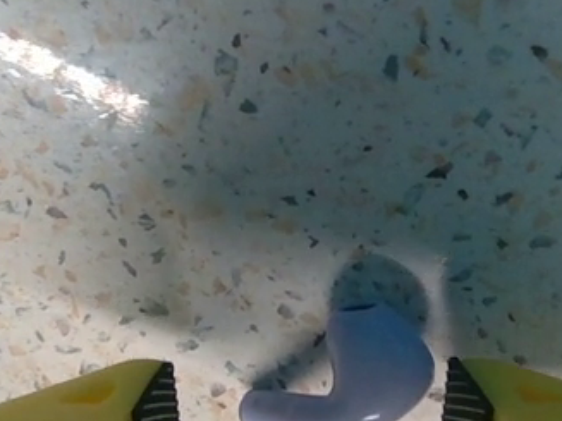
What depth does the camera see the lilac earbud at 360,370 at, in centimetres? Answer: 9.3
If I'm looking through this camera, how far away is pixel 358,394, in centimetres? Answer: 9.3
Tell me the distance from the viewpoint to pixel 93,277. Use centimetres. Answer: 10.4
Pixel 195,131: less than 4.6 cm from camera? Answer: No
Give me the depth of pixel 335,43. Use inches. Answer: 3.2
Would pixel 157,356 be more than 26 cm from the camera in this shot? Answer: No
